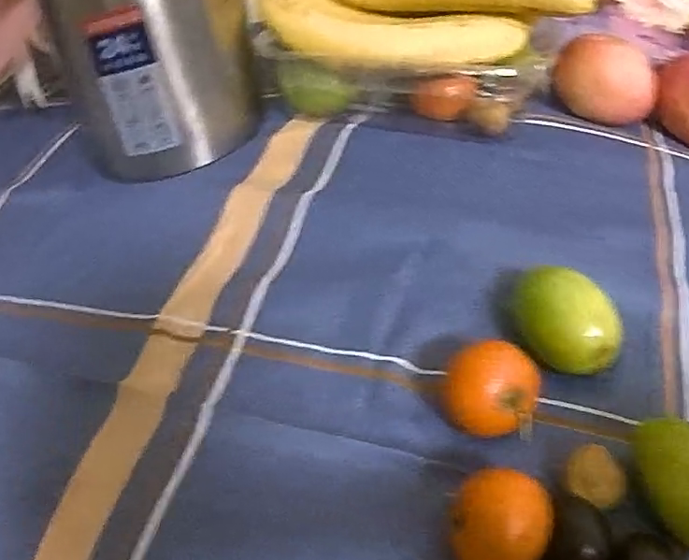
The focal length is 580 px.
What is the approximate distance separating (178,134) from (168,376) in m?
0.164

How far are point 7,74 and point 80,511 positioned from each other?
1.829ft

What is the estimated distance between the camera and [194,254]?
294mm

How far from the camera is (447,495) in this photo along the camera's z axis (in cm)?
19.2

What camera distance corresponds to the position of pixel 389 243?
0.284 meters

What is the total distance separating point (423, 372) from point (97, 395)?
5.66 inches

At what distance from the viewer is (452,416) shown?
201 millimetres

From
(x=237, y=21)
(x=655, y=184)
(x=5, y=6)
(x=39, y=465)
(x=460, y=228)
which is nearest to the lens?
(x=39, y=465)

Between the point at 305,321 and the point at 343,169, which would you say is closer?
the point at 305,321

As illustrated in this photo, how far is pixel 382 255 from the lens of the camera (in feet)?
0.916

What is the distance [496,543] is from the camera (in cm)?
15.5

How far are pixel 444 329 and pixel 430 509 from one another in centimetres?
8.2

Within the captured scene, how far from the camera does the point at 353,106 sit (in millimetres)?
370

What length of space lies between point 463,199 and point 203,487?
19.8 centimetres

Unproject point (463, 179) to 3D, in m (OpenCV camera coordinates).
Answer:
(0.066, -0.058, 0.318)

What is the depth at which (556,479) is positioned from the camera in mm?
192

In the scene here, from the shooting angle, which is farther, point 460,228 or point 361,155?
point 361,155

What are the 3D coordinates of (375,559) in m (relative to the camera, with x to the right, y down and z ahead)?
(0.010, 0.094, 0.178)

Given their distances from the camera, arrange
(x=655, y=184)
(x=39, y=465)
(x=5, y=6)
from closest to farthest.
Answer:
1. (x=39, y=465)
2. (x=655, y=184)
3. (x=5, y=6)

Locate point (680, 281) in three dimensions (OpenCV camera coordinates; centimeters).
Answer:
(16.8, -0.7, 25.6)

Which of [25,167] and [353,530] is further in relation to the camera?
[25,167]

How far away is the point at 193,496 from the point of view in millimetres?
200

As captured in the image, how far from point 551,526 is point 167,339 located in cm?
18.2
